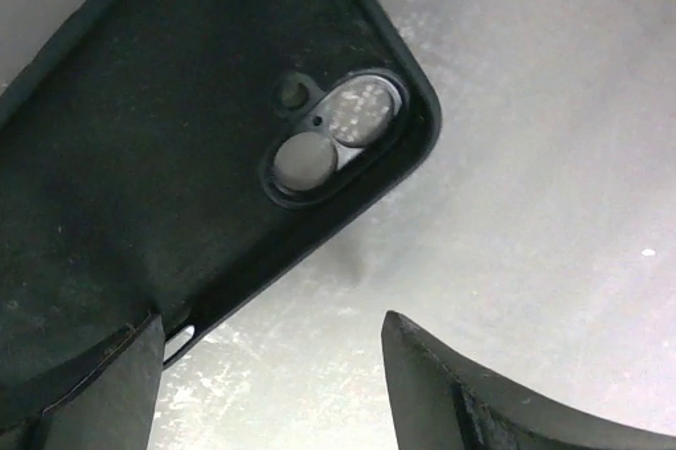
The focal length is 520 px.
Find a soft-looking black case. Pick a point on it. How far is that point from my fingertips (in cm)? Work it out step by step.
Where the fingertips would meet: pixel (270, 327), depth ≈ 14.9 cm
Soft-looking black case: pixel (103, 203), depth ≈ 12.3 cm
Ahead = object depth - fingertip depth = 12.3 - 14.9 = -2.6 cm
Right of the fingertips ≈ -4.0 cm
Down from the fingertips ≈ -3.3 cm
Distance = sqrt(ahead^2 + right^2 + down^2) = sqrt((-2.6)^2 + (-4.0)^2 + (-3.3)^2) = 5.8 cm
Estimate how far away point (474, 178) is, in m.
0.143
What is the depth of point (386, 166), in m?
0.133
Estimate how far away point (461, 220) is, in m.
0.151
